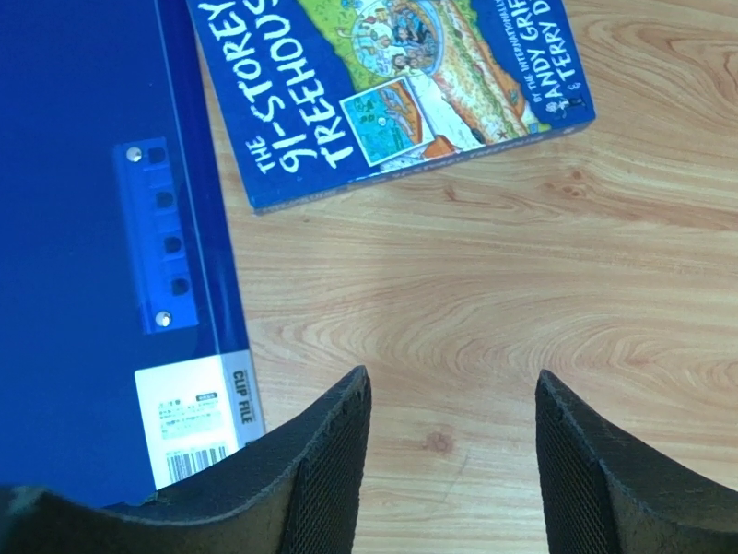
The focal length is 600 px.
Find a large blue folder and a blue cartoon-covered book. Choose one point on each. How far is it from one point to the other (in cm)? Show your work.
Large blue folder: pixel (55, 373), depth ≈ 29.5 cm
Blue cartoon-covered book: pixel (392, 72), depth ≈ 31.9 cm
Difference in the image plane ≈ 22.9 cm
Depth difference = 31.9 - 29.5 = 2.4 cm
Distance = √(difference in the image plane² + depth difference²) = √(22.9² + 2.4²) = 23.0 cm
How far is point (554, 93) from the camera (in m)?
0.336
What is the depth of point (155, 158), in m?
0.309
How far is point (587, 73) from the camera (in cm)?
36.6
